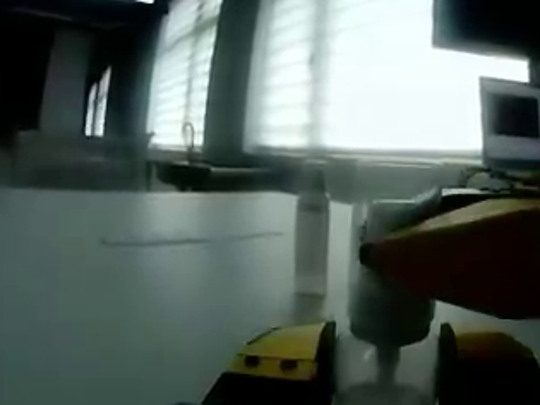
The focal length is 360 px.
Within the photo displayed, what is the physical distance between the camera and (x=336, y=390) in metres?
0.098

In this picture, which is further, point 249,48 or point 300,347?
point 249,48

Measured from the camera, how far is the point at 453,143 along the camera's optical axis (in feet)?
4.170

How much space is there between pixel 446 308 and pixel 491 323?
0.047 m

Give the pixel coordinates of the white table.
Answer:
(52, 321)

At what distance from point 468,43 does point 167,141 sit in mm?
3306

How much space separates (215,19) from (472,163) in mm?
2609

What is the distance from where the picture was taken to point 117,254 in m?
0.429

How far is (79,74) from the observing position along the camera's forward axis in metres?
4.734

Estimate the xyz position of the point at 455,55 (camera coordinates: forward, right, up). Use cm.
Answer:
(123.2, 71.9, 59.0)

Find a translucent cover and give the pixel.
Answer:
[390,278]

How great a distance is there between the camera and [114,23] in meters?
4.254

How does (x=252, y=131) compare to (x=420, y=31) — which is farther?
(x=252, y=131)

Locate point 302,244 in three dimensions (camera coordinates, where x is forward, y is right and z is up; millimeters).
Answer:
(322, 28, -37)

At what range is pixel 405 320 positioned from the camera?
9.2 centimetres

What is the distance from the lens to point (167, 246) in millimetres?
498

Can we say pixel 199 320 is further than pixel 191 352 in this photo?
Yes

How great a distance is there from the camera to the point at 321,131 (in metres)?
1.874

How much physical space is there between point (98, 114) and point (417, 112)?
5.024m
